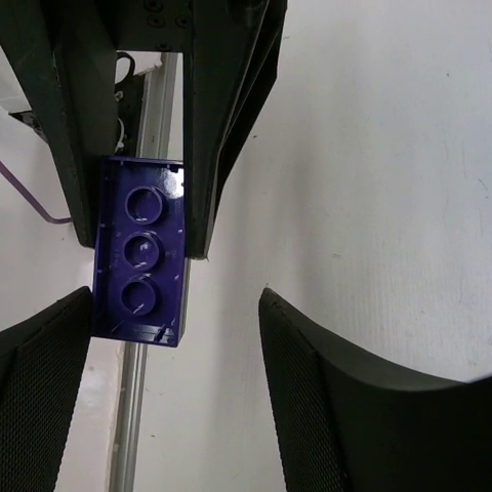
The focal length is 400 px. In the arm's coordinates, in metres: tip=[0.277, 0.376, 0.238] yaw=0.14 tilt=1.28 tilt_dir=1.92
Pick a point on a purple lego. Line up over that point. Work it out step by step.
Purple lego: pixel (141, 263)
Spot straight below the gripper: (176, 296)
Offset right in the image ≈ -0.003 m
Offset up in the image ≈ 0.008 m
Image right, in the arm's axes = (cos(yaw), sin(yaw)) = (cos(0.14), sin(0.14)) = (0.990, 0.140)
Image up, in the arm's axes = (-sin(yaw), cos(yaw)) = (-0.140, 0.990)
Move = offset right * image right + offset up * image up = -0.003 * (0.990, 0.140) + 0.008 * (-0.140, 0.990) = (-0.004, 0.007) m
New position = tip + move = (0.277, 0.376) + (-0.004, 0.007) = (0.273, 0.383) m
Length of the move = sqrt((-0.004)^2 + 0.007^2) = 0.008 m
Lined up to begin with (within 0.02 m)? 0.008 < 0.02, so yes
